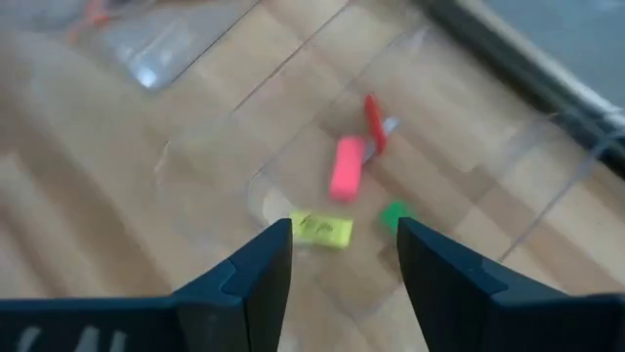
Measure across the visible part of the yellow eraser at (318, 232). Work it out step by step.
Real size: about 2.4 cm
Edge pixels: (317, 244), (322, 215)
Apparent size = sqrt((322 - 317)^2 + (244 - 215)^2) = 29 px
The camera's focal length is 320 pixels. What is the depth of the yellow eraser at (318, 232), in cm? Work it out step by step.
Distance = focal length * real size / apparent size = 320 * 2.4 / 29 = 26.5 cm
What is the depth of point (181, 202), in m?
0.27
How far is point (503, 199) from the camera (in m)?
0.25
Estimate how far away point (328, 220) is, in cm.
25.0
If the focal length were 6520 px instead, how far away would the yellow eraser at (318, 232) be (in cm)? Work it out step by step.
Distance = focal length * real size / apparent size = 6520 * 2.4 / 29 = 539.6 cm
